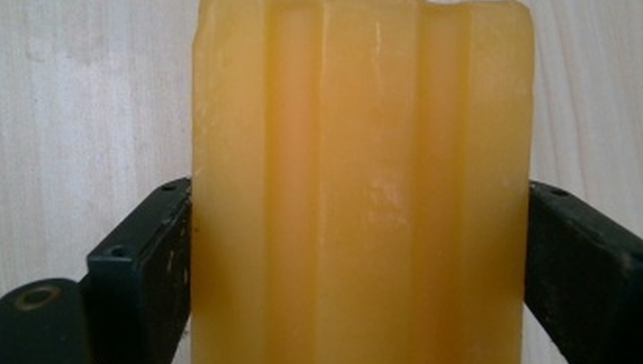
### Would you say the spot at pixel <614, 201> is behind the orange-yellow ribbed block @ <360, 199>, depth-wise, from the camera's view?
Yes

